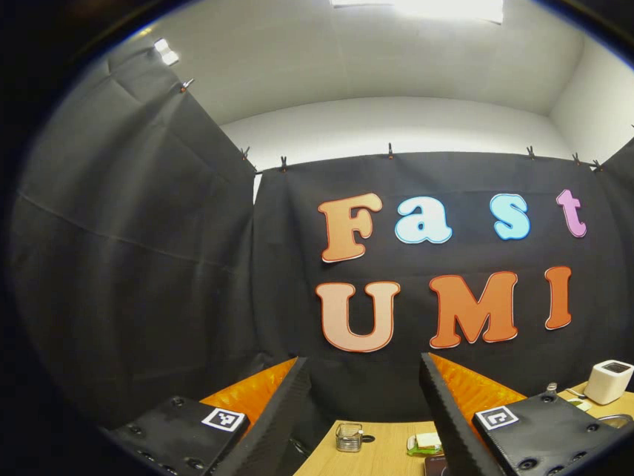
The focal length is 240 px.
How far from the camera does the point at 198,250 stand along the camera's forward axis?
720 mm

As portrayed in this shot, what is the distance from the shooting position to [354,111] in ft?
7.359

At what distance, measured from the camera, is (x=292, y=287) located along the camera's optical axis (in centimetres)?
97.3

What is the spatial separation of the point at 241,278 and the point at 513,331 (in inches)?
42.69

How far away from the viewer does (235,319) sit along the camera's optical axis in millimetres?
802

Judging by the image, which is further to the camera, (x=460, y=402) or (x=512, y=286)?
(x=512, y=286)

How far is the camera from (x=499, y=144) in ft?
5.317

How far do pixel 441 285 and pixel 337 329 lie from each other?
1.426 ft

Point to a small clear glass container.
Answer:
[349,437]

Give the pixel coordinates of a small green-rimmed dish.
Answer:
[425,443]

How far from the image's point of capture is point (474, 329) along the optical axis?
63.6 cm

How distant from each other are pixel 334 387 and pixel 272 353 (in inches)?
11.47

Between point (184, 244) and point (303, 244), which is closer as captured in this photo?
point (184, 244)

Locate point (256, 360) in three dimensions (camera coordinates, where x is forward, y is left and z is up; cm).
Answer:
(81.5, 26.5, -54.5)

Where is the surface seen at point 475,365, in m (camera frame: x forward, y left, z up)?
(0.584, -0.541, -0.513)

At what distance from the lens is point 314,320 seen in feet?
2.913

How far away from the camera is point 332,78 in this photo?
6.554ft

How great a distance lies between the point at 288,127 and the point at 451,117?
1.770m

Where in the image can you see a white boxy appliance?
(609,381)

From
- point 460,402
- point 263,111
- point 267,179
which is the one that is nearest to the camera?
point 460,402
